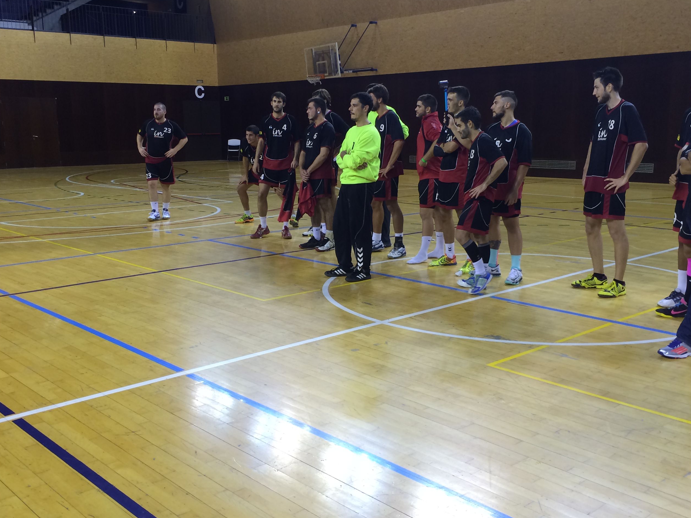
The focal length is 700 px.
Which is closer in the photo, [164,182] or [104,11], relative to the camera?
[164,182]

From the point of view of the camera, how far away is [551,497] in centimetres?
285

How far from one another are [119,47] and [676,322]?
72.4 feet

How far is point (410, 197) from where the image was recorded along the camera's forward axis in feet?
46.6

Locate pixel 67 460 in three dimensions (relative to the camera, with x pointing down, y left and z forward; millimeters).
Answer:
(927, 1278, 3216)

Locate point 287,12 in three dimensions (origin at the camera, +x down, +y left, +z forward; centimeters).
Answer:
(-802, 190, 2270)

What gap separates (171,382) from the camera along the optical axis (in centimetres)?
416

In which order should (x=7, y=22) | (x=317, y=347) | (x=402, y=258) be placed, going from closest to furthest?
(x=317, y=347) → (x=402, y=258) → (x=7, y=22)

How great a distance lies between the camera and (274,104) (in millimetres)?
8756

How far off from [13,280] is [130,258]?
1373mm

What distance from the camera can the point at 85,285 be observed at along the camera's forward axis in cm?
671

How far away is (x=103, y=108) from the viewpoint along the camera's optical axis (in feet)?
76.7

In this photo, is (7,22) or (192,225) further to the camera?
(7,22)

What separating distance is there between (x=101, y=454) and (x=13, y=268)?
4973mm

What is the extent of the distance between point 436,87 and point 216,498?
17.3 metres

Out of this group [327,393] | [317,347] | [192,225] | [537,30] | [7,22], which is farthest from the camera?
[7,22]

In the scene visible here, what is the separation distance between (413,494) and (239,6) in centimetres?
2392

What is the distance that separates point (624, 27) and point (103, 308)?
44.3ft

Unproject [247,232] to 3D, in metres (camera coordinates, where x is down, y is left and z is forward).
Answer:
(-0.38, 1.39, 9.91)

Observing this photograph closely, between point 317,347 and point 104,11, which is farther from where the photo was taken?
point 104,11

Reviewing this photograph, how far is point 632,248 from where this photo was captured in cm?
825

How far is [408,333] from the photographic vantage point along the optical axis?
199 inches

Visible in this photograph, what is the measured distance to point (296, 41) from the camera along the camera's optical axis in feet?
74.3
